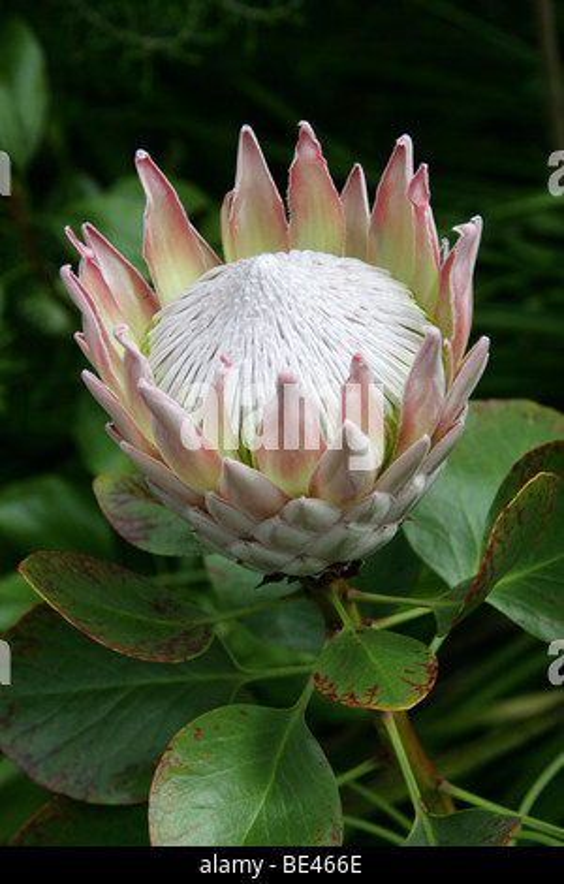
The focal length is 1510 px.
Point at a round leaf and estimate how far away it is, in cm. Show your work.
Pixel: (245, 783)
Edges: (153, 785), (335, 783)
Apparent size = sqrt((335 - 153)**2 + (785 - 783)**2) = 182 px
Physical size ~ 6.0 cm
Depth = focal length * physical size / apparent size = 1510 * 6.0 / 182 = 49.8 cm
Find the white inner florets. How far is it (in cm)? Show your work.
Pixel: (286, 331)
Edges: (147, 345), (423, 318)
Apparent size = sqrt((423 - 147)**2 + (345 - 318)**2) = 277 px
Physical size ~ 9.1 cm
Depth = focal length * physical size / apparent size = 1510 * 9.1 / 277 = 49.6 cm
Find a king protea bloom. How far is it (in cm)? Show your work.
Pixel: (284, 356)
Edges: (281, 570), (303, 123)
Apparent size = sqrt((303 - 281)**2 + (570 - 123)**2) = 448 px
Physical size ~ 14.4 cm
Depth = focal length * physical size / apparent size = 1510 * 14.4 / 448 = 48.5 cm
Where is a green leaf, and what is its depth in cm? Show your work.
Pixel: (119, 606)
Edges: (21, 563), (205, 647)
Apparent size = sqrt((205 - 21)**2 + (647 - 563)**2) = 202 px
Physical size ~ 7.1 cm
Depth = focal length * physical size / apparent size = 1510 * 7.1 / 202 = 53.1 cm
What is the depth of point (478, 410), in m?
0.592
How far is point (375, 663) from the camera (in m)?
0.481
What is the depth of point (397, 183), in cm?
51.1
